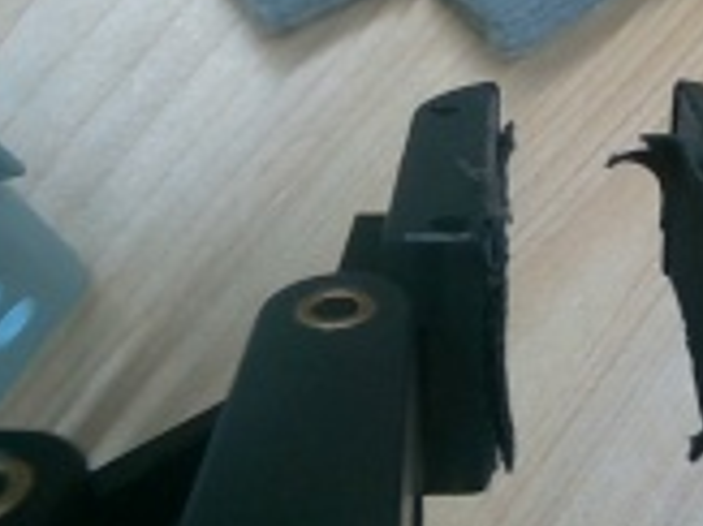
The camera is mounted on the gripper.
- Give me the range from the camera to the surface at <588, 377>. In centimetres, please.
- The camera is 17.2 cm from the surface at <588, 377>.
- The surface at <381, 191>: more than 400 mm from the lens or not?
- no
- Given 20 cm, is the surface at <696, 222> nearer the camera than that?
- yes
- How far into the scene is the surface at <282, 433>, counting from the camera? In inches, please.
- 2.6 in, roughly.
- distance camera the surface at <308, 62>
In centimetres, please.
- Estimated at 18.7 cm.
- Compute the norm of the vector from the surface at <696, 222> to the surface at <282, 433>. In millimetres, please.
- Straight line: 52 mm.
